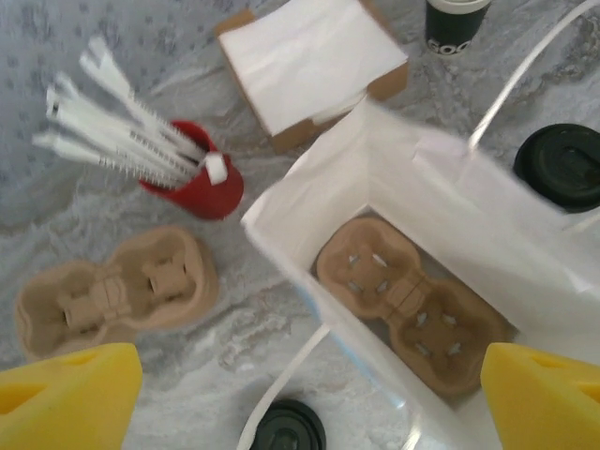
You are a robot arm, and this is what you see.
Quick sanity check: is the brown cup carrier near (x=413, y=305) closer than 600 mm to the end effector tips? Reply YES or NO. YES.
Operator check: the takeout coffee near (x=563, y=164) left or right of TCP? Right.
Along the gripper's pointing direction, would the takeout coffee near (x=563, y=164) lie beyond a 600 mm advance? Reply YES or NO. NO.
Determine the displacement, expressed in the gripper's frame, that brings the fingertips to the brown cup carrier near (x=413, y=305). Right by 114 mm, down by 178 mm, forward by 254 mm.
